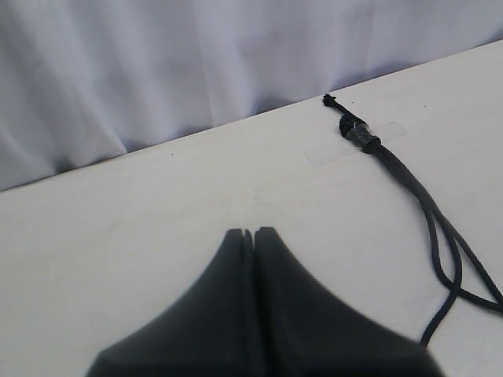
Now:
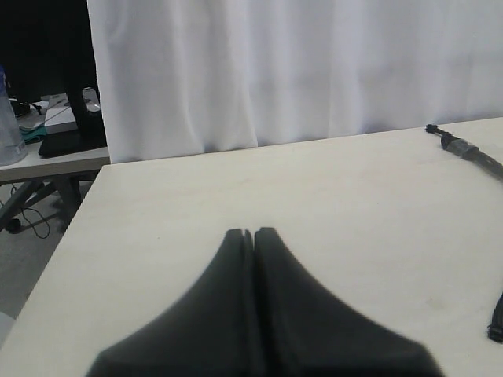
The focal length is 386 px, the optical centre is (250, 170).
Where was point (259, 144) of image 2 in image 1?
[129, 149]
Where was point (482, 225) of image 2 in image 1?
[384, 271]
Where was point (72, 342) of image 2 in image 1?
out of view
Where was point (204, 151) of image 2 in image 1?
[56, 170]
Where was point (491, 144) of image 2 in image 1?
[393, 120]
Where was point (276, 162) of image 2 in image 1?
[151, 180]
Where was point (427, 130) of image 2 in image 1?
[324, 103]
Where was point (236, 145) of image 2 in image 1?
[97, 157]
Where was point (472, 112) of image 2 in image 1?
[373, 68]
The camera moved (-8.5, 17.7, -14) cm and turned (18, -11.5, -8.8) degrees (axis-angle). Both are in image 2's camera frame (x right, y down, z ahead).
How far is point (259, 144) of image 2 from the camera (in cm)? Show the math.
Match in image 1: (129, 149)
Lens distortion: small
Corrected for the turn = (129, 149) rotated by (-18, 11.5, 8.8) degrees = (204, 258)
Parallax in y = 258 - 144 = 114 px
Pixels from centre = 258 - 170 = 88 px
Depth = (focal length * move down - pixels from centre * move ahead) / parallax = (386 * 17.7 - 88 * (-14)) / 114 = (6832.2 - (-1232)) / 114 = 8064.2 / 114 = 70.7 cm
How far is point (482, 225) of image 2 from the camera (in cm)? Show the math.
Match in image 1: (384, 271)
Lens distortion: small
Corrected for the turn = (384, 271) rotated by (-18, 11.5, 8.8) degrees = (478, 471)
Parallax in y = 471 - 225 = 246 px
Pixels from centre = 471 - 170 = 301 px
Depth = (focal length * move down - pixels from centre * move ahead) / parallax = (386 * 17.7 - 301 * (-14)) / 246 = (6832.2 - (-4214)) / 246 = 11046.2 / 246 = 44.9 cm
